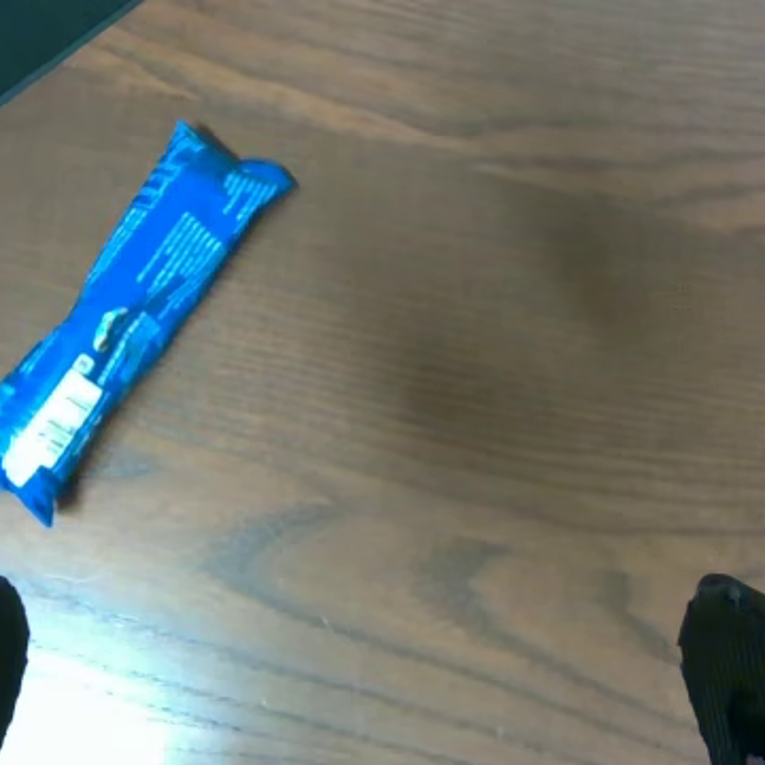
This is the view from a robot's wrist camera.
(1) how far forward along the gripper's axis is the blue packet @ [202, 198] relative to the finger tips
Solution: 0.22 meters
(2) Check: the blue packet @ [202, 198] lies to the left of the end effector? Yes or no?
Solution: yes
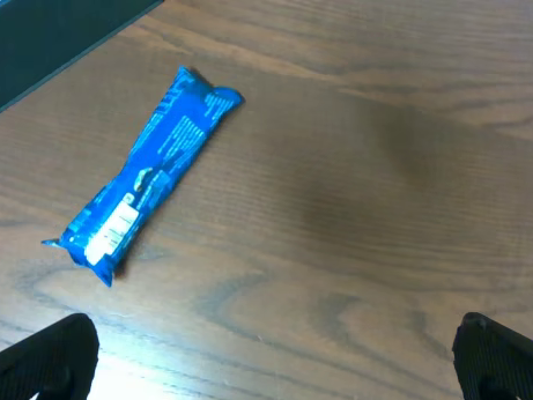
(3) how far forward along the gripper's axis is the blue packet @ [195, 104] relative to the finger tips
Solution: 0.23 meters
(4) Check: the blue packet @ [195, 104] lies to the left of the end effector? Yes or no?
Solution: yes
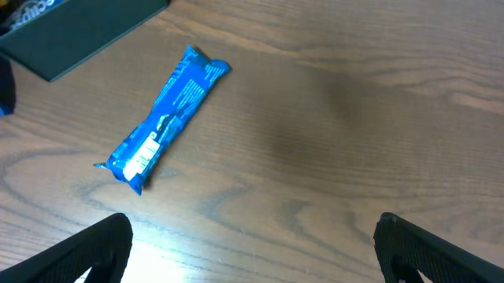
(5) how far forward along the gripper's axis is the blue packet @ [130, 163] relative to the finger tips
Solution: 0.16 meters
(6) Check: the blue packet @ [130, 163] lies to the left of the end effector? Yes or no?
Solution: yes
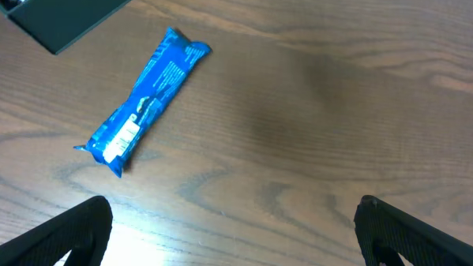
(7) how far forward along the gripper's axis is the blue packet @ [178, 53] relative to the finger tips
Solution: 0.22 meters
(8) Check: the blue packet @ [178, 53] lies to the left of the end effector? Yes or no?
Solution: yes
